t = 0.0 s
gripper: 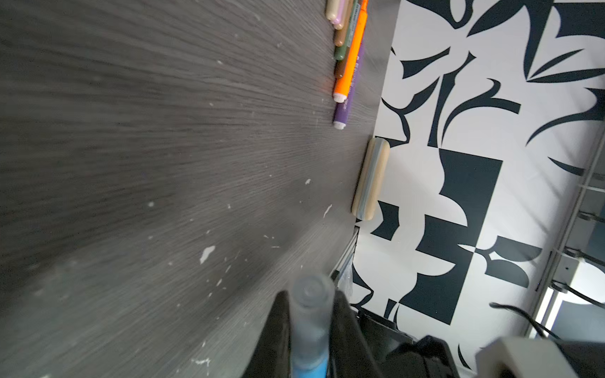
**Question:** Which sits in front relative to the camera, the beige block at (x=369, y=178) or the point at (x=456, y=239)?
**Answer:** the beige block at (x=369, y=178)

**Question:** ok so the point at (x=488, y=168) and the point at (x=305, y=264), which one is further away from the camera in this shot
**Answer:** the point at (x=488, y=168)

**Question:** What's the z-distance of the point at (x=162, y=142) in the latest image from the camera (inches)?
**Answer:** around 3.9 inches

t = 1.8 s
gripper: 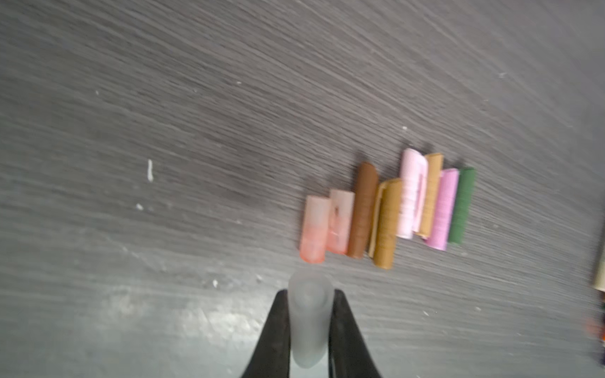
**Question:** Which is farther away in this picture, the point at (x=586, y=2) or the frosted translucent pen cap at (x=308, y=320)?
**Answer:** the point at (x=586, y=2)

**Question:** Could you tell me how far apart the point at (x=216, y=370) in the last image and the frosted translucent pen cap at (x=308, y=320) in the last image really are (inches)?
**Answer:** around 4.2 inches

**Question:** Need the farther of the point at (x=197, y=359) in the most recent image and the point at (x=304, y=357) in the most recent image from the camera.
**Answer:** the point at (x=197, y=359) in the most recent image

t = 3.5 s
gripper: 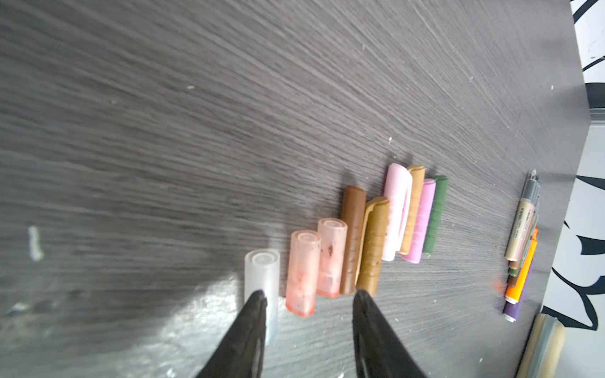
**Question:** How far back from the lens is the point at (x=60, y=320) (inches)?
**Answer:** around 3.2 inches

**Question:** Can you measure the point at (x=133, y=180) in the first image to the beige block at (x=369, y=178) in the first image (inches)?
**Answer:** around 18.5 inches

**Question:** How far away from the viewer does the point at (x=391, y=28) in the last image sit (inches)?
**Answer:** around 5.2 inches

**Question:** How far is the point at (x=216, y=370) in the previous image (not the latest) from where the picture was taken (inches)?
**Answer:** around 5.8 inches

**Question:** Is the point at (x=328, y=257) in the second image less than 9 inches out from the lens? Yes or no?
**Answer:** yes

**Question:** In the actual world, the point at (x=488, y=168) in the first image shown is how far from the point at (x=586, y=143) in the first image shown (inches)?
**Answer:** around 6.7 inches

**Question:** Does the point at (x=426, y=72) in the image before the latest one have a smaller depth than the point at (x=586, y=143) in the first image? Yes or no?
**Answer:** yes

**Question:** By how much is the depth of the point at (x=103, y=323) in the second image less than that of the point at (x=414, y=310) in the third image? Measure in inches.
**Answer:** 3.4 inches

